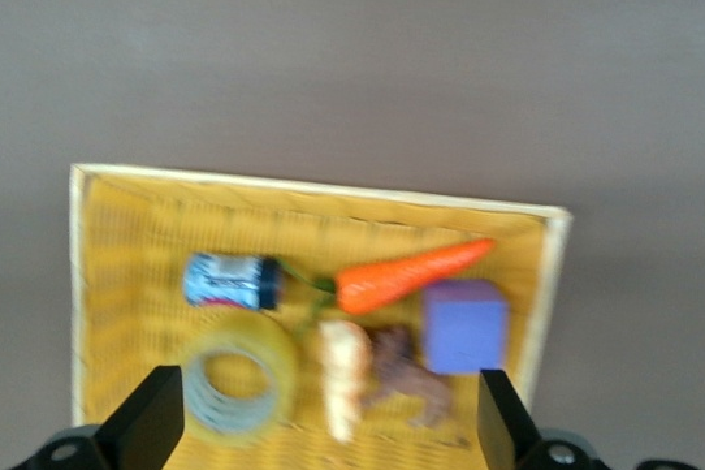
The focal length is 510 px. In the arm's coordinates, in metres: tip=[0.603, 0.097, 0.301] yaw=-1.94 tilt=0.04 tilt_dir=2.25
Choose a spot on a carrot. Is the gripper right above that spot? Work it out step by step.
Carrot: pixel (367, 287)
Going straight down, the gripper lands at: (359, 216)
Offset right in the picture ≈ 0.007 m
Offset up in the picture ≈ -0.060 m
Picture right, in the arm's axes = (cos(yaw), sin(yaw)) = (cos(-1.94), sin(-1.94)) = (-0.361, -0.933)
Picture up, in the arm's axes = (-sin(yaw), cos(yaw)) = (0.933, -0.361)
Move = offset right × picture right + offset up × picture up = 0.007 × (-0.361, -0.933) + (-0.060) × (0.933, -0.361) = (-0.059, 0.015) m
Target = tip + move = (0.603, 0.097) + (-0.059, 0.015) = (0.544, 0.112) m
Distance to move = √((-0.059)² + 0.015²) = 0.061 m
Lined up (within 0.02 m)? 0.061 ≥ 0.02, so no
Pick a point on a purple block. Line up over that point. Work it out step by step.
Purple block: pixel (465, 311)
Going straight down, the gripper lands at: (359, 216)
Offset right in the picture ≈ 0.087 m
Offset up in the picture ≈ -0.072 m
Picture right, in the arm's axes = (cos(yaw), sin(yaw)) = (cos(-1.94), sin(-1.94)) = (-0.361, -0.933)
Picture up, in the arm's axes = (-sin(yaw), cos(yaw)) = (0.933, -0.361)
Move = offset right × picture right + offset up × picture up = 0.087 × (-0.361, -0.933) + (-0.072) × (0.933, -0.361) = (-0.099, -0.055) m
Target = tip + move = (0.603, 0.097) + (-0.099, -0.055) = (0.504, 0.042) m
Distance to move = √((-0.099)² + (-0.055)²) = 0.113 m
Lined up before moving (within 0.02 m)? 0.113 ≥ 0.02, so no
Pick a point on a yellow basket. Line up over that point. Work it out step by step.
Yellow basket: pixel (138, 218)
Going straight down, the gripper lands at: (359, 216)
Offset right in the picture ≈ -0.199 m
Offset up in the picture ≈ -0.001 m
Picture right, in the arm's axes = (cos(yaw), sin(yaw)) = (cos(-1.94), sin(-1.94)) = (-0.361, -0.933)
Picture up, in the arm's axes = (-sin(yaw), cos(yaw)) = (0.933, -0.361)
Move = offset right × picture right + offset up × picture up = -0.199 × (-0.361, -0.933) + (-0.001) × (0.933, -0.361) = (0.071, 0.186) m
Target = tip + move = (0.603, 0.097) + (0.071, 0.186) = (0.674, 0.283) m
Distance to move = √(0.071² + 0.186²) = 0.199 m
Lined up before moving (within 0.02 m)? 0.199 ≥ 0.02, so no
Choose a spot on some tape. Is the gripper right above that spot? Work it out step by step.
Tape: pixel (233, 422)
Going straight down, the gripper lands at: (359, 216)
Offset right in the picture ≈ -0.118 m
Offset up in the picture ≈ -0.189 m
Picture right, in the arm's axes = (cos(yaw), sin(yaw)) = (cos(-1.94), sin(-1.94)) = (-0.361, -0.933)
Picture up, in the arm's axes = (-sin(yaw), cos(yaw)) = (0.933, -0.361)
Move = offset right × picture right + offset up × picture up = -0.118 × (-0.361, -0.933) + (-0.189) × (0.933, -0.361) = (-0.134, 0.178) m
Target = tip + move = (0.603, 0.097) + (-0.134, 0.178) = (0.469, 0.275) m
Distance to move = √((-0.134)² + 0.178²) = 0.223 m
Lined up (within 0.02 m)? 0.223 ≥ 0.02, so no
